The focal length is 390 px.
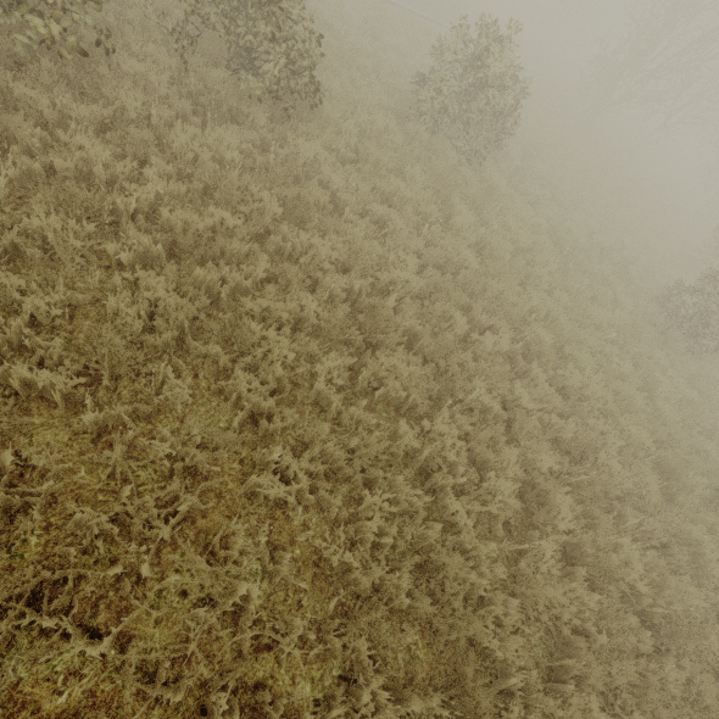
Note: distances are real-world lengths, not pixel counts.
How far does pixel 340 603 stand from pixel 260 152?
676 centimetres

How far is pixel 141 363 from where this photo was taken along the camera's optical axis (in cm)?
410

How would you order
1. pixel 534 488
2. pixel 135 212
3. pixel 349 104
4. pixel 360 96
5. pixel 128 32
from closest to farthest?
pixel 135 212 → pixel 534 488 → pixel 128 32 → pixel 349 104 → pixel 360 96

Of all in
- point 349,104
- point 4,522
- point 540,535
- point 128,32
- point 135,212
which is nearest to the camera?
point 4,522

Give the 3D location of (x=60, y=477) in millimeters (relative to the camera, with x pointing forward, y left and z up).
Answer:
(3318, 2494, -979)

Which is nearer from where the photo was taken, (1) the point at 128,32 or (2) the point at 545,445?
(2) the point at 545,445

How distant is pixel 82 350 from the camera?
3.90 metres

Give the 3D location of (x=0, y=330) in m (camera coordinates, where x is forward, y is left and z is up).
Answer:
(3.33, 3.02, 0.24)

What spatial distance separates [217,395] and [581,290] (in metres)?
9.43

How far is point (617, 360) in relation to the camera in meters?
8.53

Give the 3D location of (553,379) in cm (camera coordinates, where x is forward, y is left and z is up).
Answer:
(729, -366, -38)

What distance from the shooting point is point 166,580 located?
10.8 ft

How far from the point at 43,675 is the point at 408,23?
21036 millimetres

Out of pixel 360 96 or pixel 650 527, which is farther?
pixel 360 96

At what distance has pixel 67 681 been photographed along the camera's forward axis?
109 inches

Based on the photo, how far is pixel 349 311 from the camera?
18.7 feet

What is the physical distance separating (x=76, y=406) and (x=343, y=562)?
2905 mm

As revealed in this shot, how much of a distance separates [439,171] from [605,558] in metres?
8.20

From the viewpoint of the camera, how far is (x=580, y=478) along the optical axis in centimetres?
587

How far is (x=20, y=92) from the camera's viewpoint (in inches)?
184

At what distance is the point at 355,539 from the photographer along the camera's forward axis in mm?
4027

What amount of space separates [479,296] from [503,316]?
1.86ft
